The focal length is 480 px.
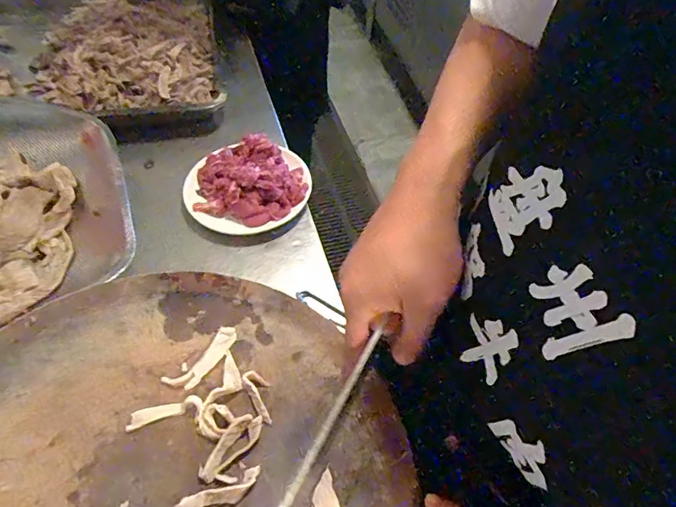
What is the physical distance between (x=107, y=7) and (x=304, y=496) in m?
0.76

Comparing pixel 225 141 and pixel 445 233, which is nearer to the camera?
pixel 445 233

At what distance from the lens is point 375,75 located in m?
1.95

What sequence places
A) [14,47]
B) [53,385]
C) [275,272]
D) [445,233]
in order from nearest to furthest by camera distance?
[445,233]
[53,385]
[275,272]
[14,47]

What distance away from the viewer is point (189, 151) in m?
0.70

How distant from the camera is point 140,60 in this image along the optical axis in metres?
0.70

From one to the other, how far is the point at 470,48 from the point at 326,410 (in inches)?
11.97

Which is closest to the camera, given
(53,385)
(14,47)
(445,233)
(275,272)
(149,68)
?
(445,233)

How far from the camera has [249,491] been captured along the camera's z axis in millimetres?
362

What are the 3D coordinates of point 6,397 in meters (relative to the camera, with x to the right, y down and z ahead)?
(-0.277, 0.120, 0.398)

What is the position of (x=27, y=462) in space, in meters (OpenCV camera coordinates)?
(-0.240, 0.162, 0.369)

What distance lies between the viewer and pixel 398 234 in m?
0.30

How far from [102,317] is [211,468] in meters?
0.18

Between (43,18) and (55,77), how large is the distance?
0.15 meters

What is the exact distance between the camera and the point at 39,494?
1.168 feet

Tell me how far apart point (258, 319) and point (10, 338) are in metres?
0.22

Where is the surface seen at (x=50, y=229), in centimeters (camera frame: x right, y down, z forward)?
(-33.4, -2.8, 55.4)

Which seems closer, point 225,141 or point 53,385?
point 53,385

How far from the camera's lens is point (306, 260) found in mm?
592

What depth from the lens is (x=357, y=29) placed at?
1.89m

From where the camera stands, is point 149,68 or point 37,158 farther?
point 149,68

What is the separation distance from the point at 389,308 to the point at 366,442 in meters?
0.14

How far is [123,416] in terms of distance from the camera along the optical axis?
0.39 m
